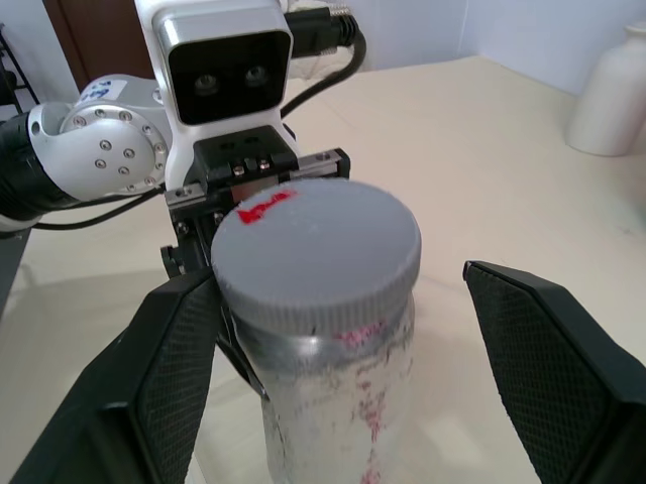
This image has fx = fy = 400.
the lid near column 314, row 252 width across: 1.8 inches
